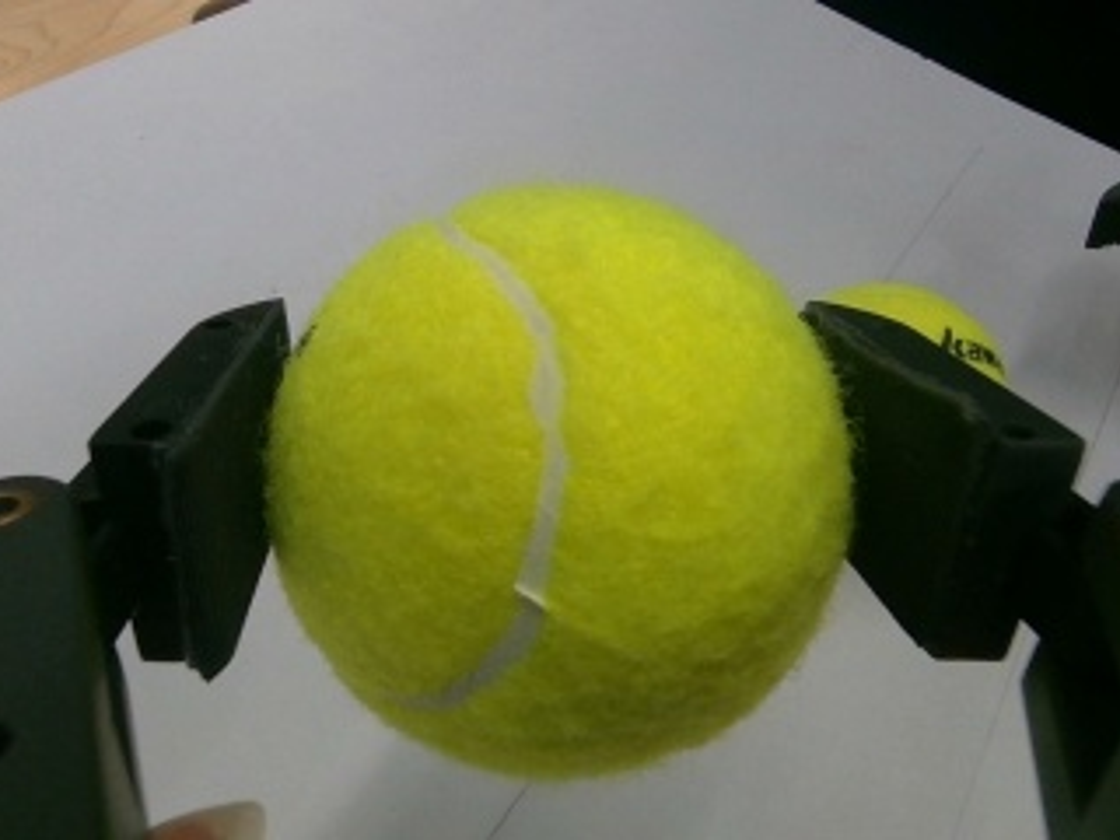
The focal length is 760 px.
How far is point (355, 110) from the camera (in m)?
0.32
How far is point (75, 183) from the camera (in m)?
0.27
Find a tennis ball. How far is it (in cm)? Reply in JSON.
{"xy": [558, 449], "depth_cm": 7.3}
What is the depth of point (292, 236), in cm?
27.1
